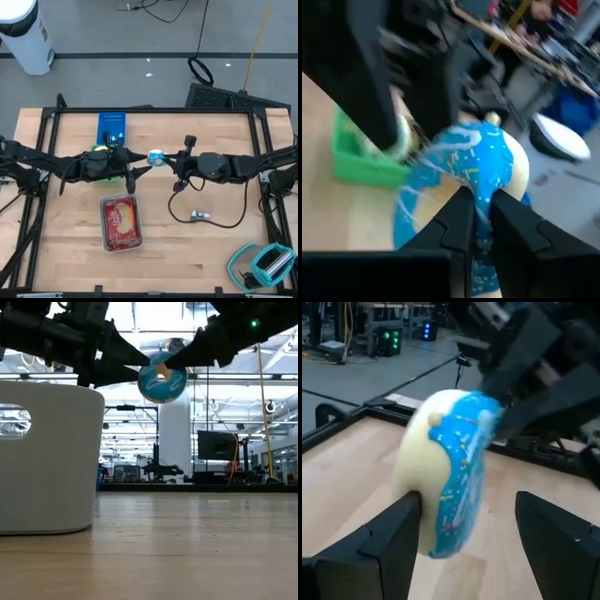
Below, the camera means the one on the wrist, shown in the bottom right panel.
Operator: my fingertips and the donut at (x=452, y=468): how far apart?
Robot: 1.8 cm.
